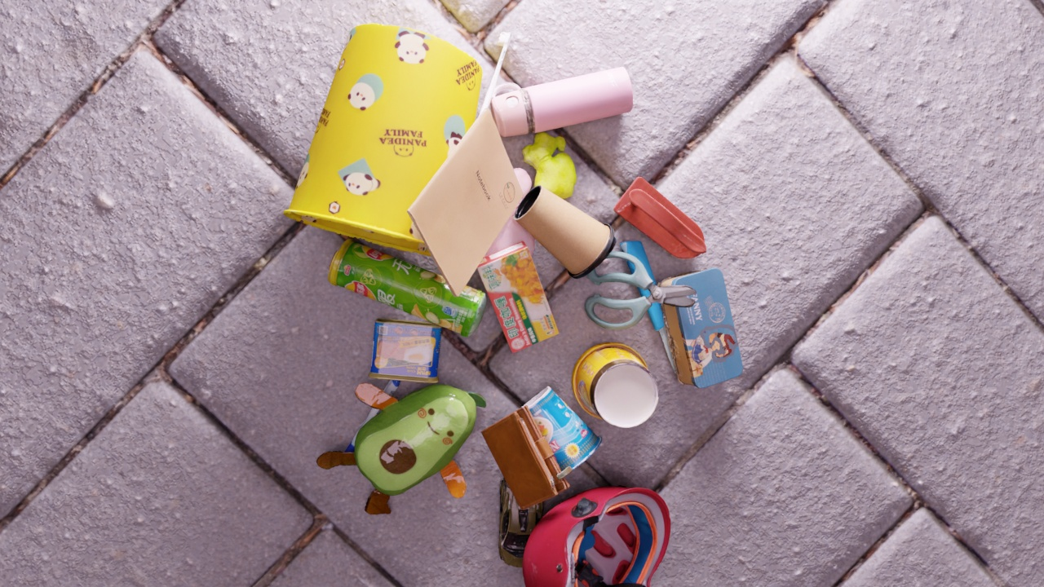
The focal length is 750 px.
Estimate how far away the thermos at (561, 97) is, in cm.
107.8
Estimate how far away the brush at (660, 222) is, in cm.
109.9
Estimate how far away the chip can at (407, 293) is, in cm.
106.2
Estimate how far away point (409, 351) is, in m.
1.062
